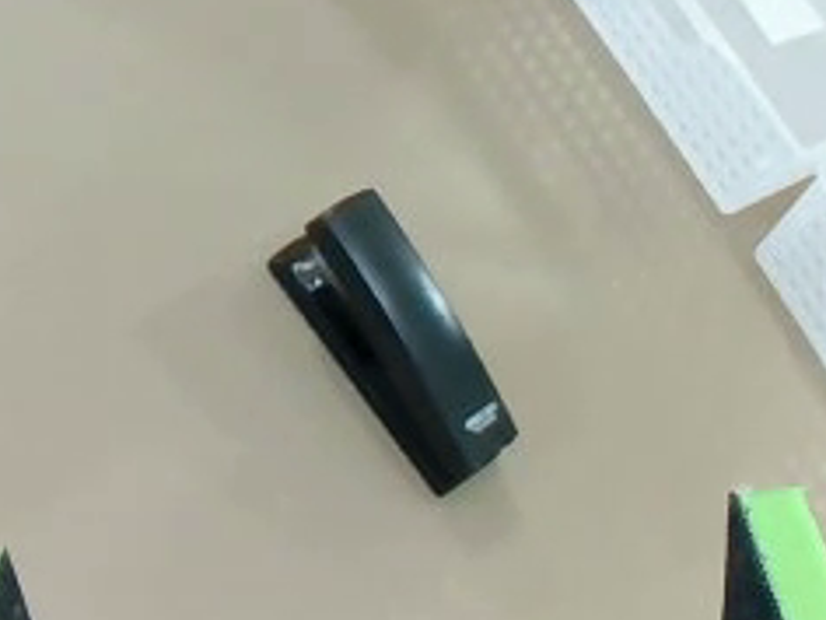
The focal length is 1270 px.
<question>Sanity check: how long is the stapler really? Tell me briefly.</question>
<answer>close to 11.4 cm</answer>
